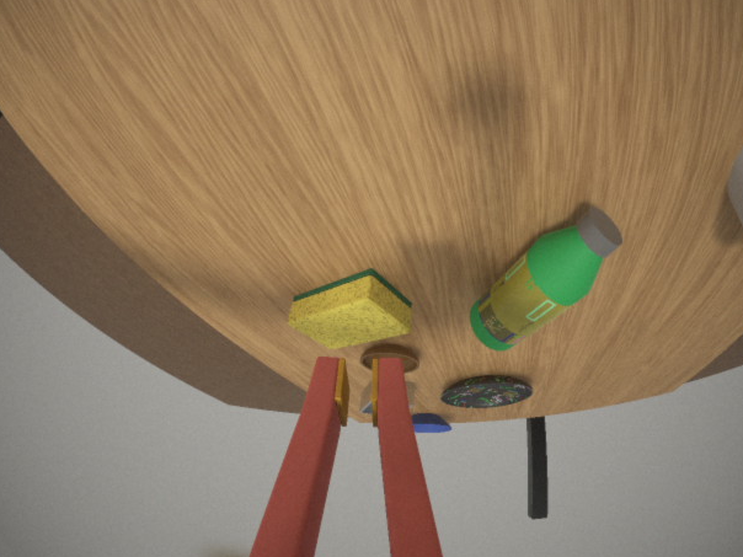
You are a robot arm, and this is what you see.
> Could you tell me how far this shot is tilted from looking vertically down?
55 deg
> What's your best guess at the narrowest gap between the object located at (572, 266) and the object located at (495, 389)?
17.8cm
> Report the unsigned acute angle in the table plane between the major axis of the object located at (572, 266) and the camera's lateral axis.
74 deg
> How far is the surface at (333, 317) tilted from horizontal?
2 deg
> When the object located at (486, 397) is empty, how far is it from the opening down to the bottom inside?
1.5cm
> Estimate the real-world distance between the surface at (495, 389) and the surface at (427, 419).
20.7cm
